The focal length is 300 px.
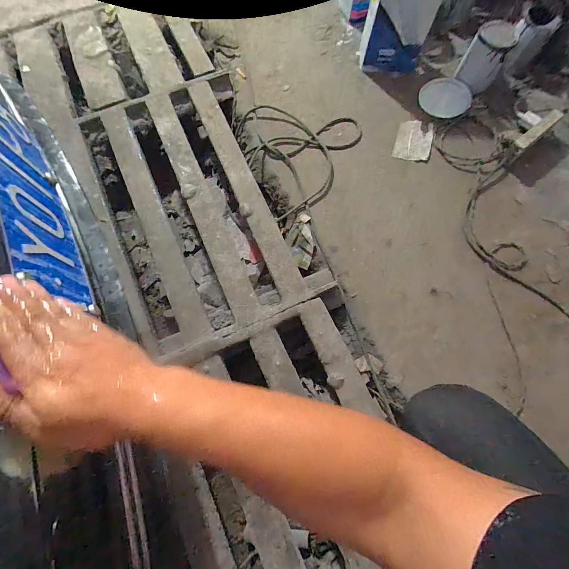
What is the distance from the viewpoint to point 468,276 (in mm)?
751

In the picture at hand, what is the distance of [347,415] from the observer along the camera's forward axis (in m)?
0.23

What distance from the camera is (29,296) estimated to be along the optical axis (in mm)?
262

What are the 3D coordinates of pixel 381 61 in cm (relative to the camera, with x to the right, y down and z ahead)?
(30.3, -69.7, 93.5)

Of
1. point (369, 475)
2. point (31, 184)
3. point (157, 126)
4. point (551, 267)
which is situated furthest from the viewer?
point (157, 126)

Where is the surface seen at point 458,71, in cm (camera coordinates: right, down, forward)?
(52.4, -64.1, 90.0)

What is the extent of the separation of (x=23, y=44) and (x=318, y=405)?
142.9 cm

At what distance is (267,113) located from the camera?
88.9cm

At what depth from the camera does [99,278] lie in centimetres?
49.7

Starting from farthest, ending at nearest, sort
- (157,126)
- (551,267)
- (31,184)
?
(157,126) → (551,267) → (31,184)

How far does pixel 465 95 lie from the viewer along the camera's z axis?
0.88 metres

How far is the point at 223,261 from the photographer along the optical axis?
0.73 metres

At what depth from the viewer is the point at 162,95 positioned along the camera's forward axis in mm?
886

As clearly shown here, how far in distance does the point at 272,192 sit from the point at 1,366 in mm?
763

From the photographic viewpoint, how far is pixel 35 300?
26.3 cm

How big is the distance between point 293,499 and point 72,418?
0.547 ft

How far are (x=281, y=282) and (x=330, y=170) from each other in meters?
0.36

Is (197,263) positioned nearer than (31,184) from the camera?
No

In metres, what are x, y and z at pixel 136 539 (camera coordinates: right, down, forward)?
(-0.172, 0.296, 0.347)

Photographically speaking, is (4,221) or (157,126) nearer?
(4,221)

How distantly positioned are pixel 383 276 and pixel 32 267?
678 mm

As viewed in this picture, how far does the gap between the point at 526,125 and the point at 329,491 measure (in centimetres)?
102.5

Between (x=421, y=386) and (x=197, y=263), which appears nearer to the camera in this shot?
(x=421, y=386)
